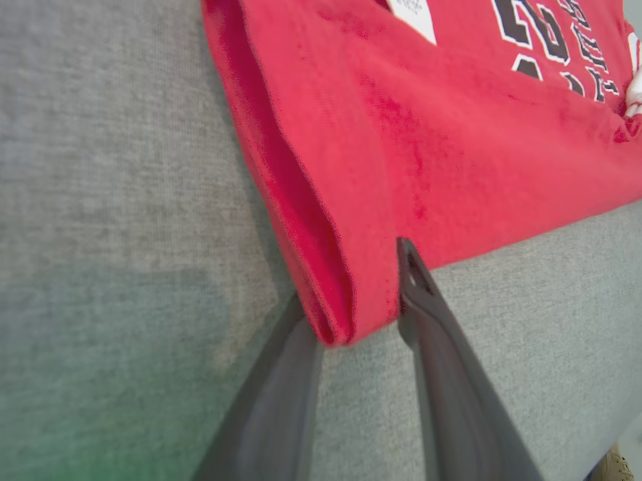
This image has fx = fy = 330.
Q1. What's the depth to the point at (128, 437), in centimeters?
A1. The z-distance from the camera to the point at (128, 437) is 7.1 cm.

Q2. Now find how far the point at (128, 437) is from the point at (273, 150). Report lengths in centimeters.
A2. Between the point at (273, 150) and the point at (128, 437), the distance is 7.0 cm.

Q3. Which object, the point at (550, 418) or the point at (449, 23), has more distance to the camera?
A3. Comparing the point at (550, 418) with the point at (449, 23), the object at greater depth is the point at (550, 418).

Q4. Which object, the point at (388, 91) or the point at (120, 373), has more distance to the camera?
A4. Out of the point at (388, 91) and the point at (120, 373), the one further from the camera is the point at (388, 91).

